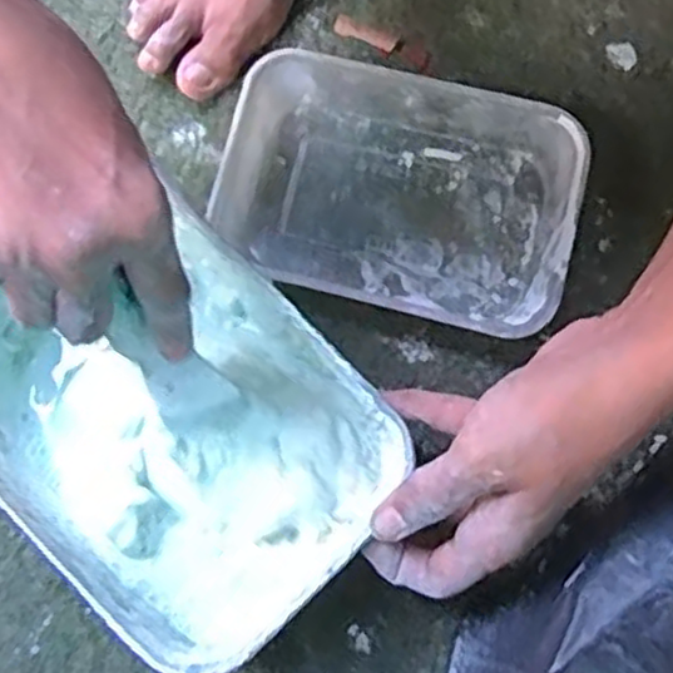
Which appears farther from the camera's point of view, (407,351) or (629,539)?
(407,351)

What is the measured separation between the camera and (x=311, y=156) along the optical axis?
458 mm

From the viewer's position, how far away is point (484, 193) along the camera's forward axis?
17.94 inches

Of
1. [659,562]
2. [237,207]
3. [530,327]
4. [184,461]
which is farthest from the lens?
[237,207]

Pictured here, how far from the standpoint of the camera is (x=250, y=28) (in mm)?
462

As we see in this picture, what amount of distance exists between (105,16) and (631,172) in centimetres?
30.1

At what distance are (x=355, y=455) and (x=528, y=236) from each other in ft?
0.51

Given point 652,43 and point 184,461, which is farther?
point 652,43

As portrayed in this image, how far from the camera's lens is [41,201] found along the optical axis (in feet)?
0.82

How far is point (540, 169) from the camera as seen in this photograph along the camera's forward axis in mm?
451

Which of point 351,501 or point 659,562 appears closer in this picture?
point 659,562

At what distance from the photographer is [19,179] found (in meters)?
0.25

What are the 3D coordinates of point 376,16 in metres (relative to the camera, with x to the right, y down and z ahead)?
(0.023, -0.179, 0.484)

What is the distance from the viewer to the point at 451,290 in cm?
44.9

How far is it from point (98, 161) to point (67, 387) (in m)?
0.19

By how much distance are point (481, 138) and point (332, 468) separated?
0.20 metres

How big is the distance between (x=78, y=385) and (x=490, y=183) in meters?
0.23

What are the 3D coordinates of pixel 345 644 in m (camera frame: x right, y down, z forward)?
(0.004, 0.145, 0.416)

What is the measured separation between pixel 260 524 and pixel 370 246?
153 millimetres

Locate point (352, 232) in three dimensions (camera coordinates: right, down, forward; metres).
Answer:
(0.009, -0.054, 0.454)

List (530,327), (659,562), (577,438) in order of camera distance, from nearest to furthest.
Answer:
(577,438) → (659,562) → (530,327)

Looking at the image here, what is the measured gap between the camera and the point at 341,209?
17.94 inches

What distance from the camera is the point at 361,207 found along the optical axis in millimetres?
456
